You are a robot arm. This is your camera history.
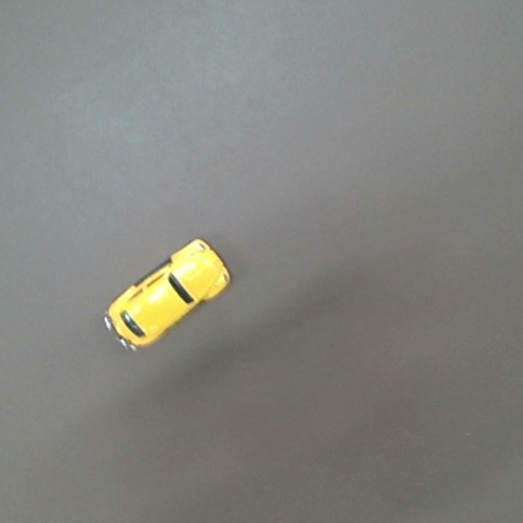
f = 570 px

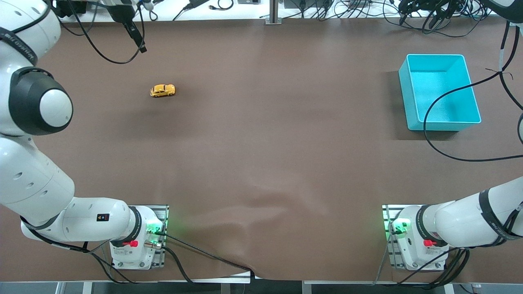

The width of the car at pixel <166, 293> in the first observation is 44 millimeters.
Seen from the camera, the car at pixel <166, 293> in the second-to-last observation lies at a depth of 456 millimeters.
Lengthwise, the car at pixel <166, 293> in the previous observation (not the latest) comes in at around 110 millimeters.
